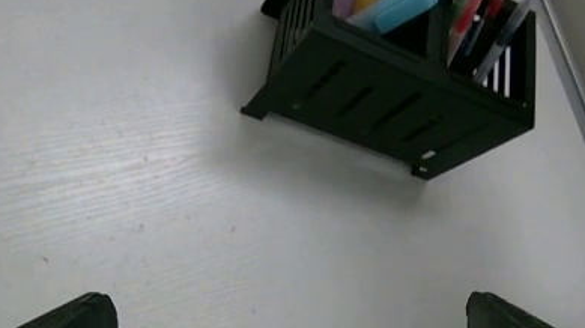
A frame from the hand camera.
fingertips to the organizer located at x=397, y=82 under 5 inches? True or false? False.
